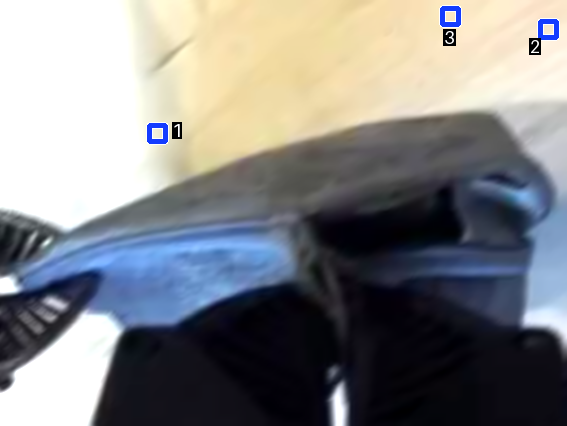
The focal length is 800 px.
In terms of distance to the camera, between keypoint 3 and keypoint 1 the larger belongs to keypoint 1.
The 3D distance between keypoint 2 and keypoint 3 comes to 1.7 inches.
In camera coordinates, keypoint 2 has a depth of 11.9 inches.
